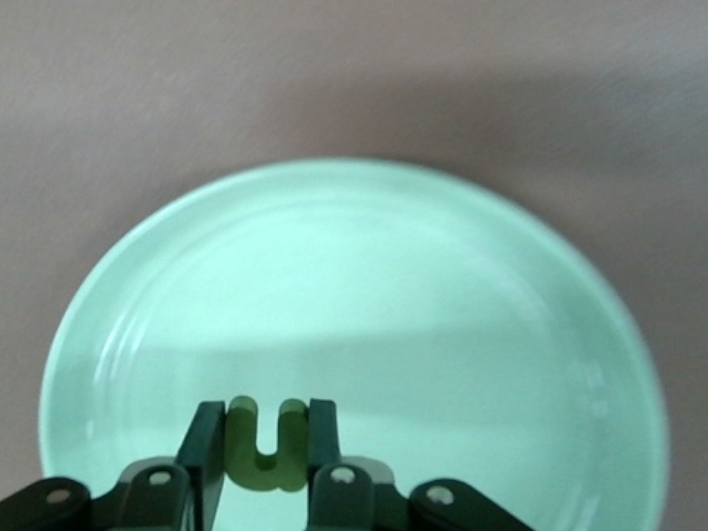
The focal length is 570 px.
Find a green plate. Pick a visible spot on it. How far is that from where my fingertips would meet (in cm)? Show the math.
Where the fingertips would meet: at (264, 454), depth ~ 16.4 cm
Green plate: at (385, 288), depth ~ 19.1 cm
Forward = object depth - fingertip depth = 19.1 - 16.4 = 2.7 cm
Right of the fingertips ~ 3.9 cm
Down from the fingertips ~ -4.6 cm
Total distance = sqrt(forward**2 + right**2 + down**2) = sqrt(2.7**2 + 3.9**2 + (-4.6)**2) = 6.6 cm
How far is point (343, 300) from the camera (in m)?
0.194
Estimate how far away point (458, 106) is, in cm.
18.1
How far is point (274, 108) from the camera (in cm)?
18.7
